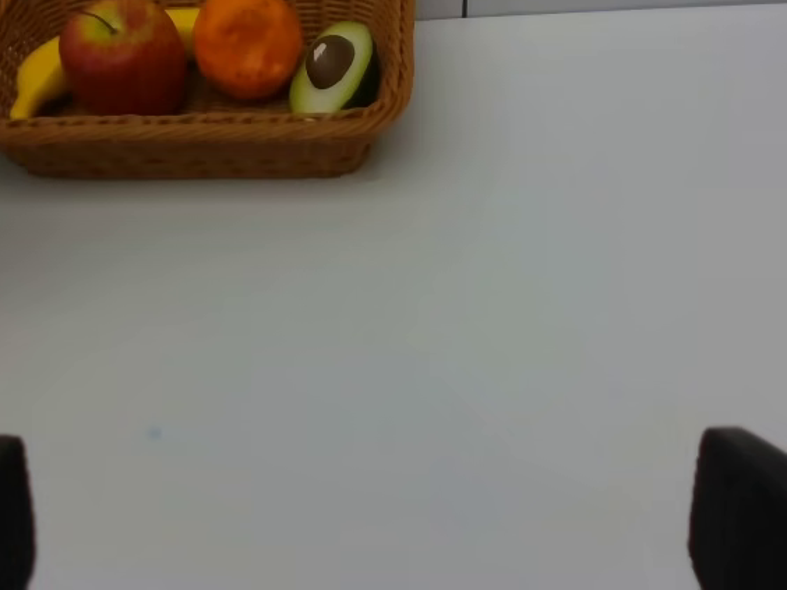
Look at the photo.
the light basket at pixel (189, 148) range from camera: 516 mm.
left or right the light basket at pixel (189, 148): Left.
